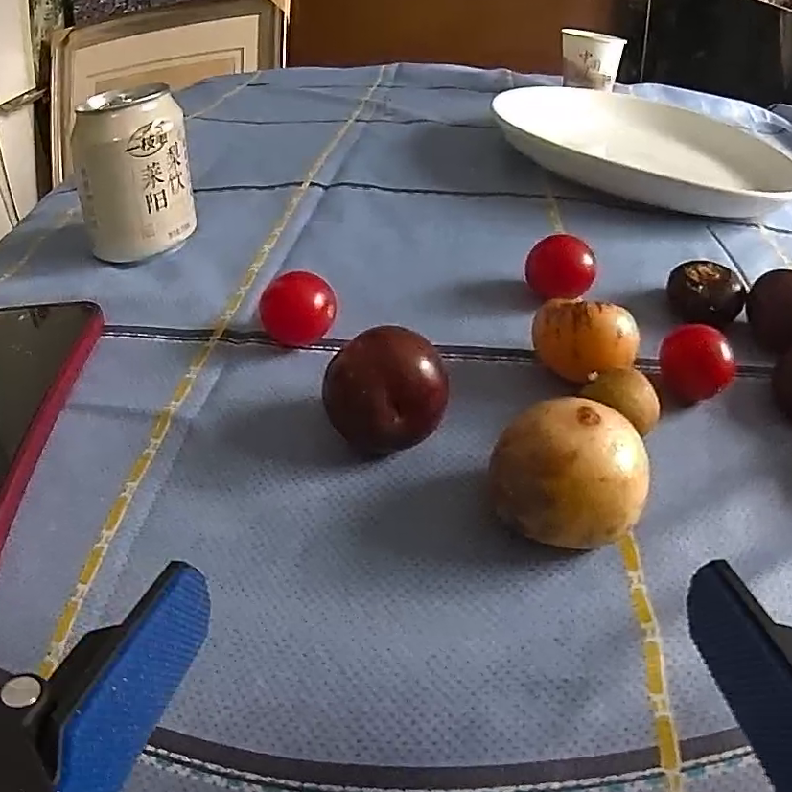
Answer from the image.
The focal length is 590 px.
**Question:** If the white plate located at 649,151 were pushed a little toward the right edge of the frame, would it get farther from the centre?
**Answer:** yes

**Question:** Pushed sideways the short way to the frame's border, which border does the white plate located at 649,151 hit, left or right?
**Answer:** right

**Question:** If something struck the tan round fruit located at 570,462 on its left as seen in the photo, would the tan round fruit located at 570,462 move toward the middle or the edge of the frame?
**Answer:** the edge

